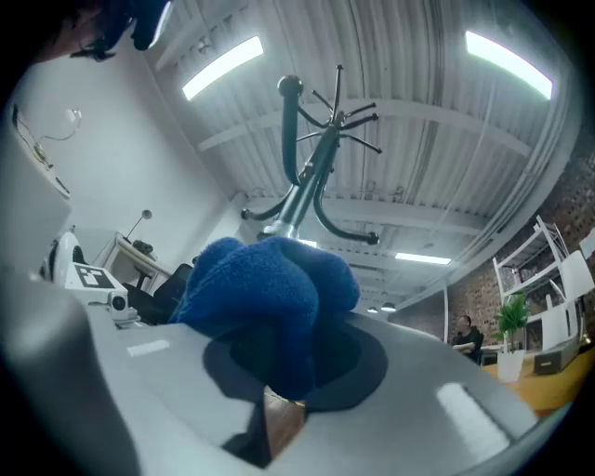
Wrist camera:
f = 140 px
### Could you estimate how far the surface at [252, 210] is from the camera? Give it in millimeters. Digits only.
2992

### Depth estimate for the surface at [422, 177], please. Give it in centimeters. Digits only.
161.5

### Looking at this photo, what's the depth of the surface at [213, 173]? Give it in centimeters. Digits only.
244.8

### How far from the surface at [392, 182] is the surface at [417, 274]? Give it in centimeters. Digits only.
310.7

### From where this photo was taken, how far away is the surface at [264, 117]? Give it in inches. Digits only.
57.0

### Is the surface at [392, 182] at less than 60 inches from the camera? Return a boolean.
false

